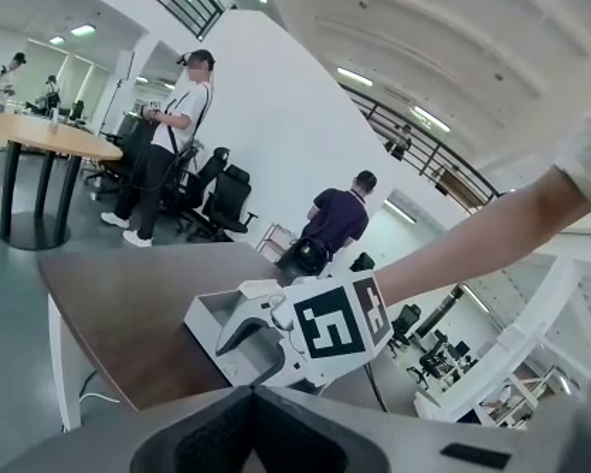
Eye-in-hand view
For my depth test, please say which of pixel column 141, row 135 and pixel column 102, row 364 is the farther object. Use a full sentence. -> Between pixel column 102, row 364 and pixel column 141, row 135, the one that lies farther from the camera is pixel column 141, row 135.
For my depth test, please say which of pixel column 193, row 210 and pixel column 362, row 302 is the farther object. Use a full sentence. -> Between pixel column 362, row 302 and pixel column 193, row 210, the one that lies farther from the camera is pixel column 193, row 210.
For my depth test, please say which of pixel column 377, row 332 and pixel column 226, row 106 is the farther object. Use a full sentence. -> Between pixel column 226, row 106 and pixel column 377, row 332, the one that lies farther from the camera is pixel column 226, row 106.
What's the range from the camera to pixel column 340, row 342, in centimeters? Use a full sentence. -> The photo places pixel column 340, row 342 at a depth of 15.3 centimetres.
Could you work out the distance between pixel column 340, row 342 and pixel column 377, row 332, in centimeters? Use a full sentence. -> The distance from pixel column 340, row 342 to pixel column 377, row 332 is 3.2 centimetres.
